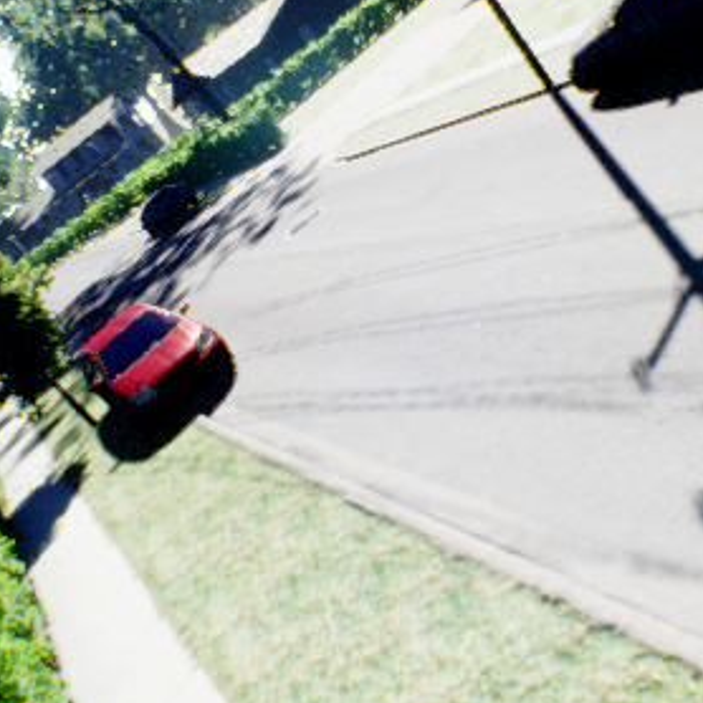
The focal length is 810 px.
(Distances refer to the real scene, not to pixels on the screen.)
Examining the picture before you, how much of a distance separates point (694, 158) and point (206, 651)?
730cm

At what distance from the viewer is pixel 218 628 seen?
807cm

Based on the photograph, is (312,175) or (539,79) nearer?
(539,79)

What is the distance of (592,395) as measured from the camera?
7.10 m

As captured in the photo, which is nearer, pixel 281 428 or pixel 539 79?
pixel 281 428

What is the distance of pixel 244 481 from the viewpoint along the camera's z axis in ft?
33.4

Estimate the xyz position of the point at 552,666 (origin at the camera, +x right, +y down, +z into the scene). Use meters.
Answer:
(1.21, 1.82, 5.24)

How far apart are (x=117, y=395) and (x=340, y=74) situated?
123ft

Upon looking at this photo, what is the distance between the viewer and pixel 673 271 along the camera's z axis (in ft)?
25.1

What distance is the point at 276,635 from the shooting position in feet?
24.1

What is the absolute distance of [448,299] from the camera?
34.8 ft

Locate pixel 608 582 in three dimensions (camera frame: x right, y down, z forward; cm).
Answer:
(166, 144, 557)

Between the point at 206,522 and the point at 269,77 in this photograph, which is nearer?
the point at 206,522

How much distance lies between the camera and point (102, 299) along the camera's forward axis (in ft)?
110

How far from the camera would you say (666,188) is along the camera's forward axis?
9.00 m

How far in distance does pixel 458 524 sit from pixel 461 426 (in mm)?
1312

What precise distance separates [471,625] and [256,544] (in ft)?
11.1

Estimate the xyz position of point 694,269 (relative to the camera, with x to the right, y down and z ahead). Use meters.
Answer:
(3.19, -0.80, 7.47)

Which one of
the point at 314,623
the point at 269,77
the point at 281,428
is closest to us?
the point at 314,623

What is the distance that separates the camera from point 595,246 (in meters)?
9.06

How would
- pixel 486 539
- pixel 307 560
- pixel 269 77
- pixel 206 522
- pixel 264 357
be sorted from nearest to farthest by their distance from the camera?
1. pixel 486 539
2. pixel 307 560
3. pixel 206 522
4. pixel 264 357
5. pixel 269 77

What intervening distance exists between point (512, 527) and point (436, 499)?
3.48 feet

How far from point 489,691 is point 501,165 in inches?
384
